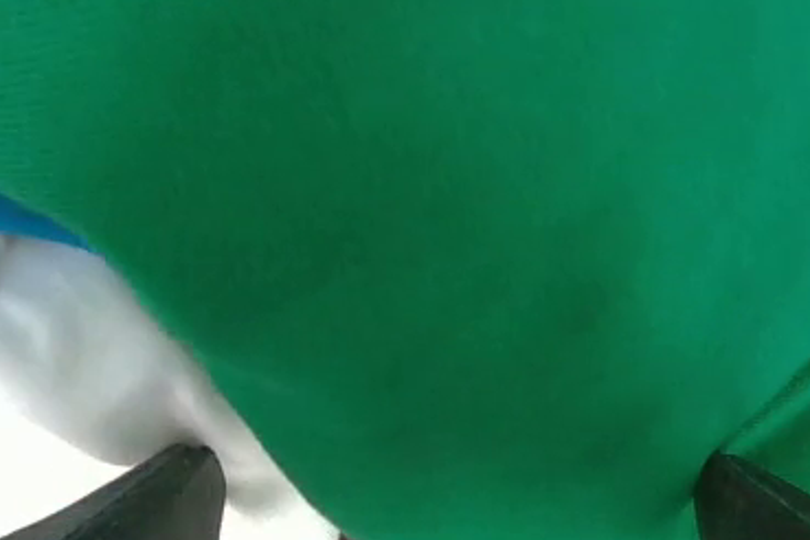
### Horizontal direction for moving the green t-shirt at (497, 159) to the crumpled white t-shirt at (14, 402)? (left/right)
Answer in JSON.
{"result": "left"}

### To land on the green t-shirt at (497, 159), should the crumpled white t-shirt at (14, 402) move up or down on screen? Answer in JSON.
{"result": "up"}

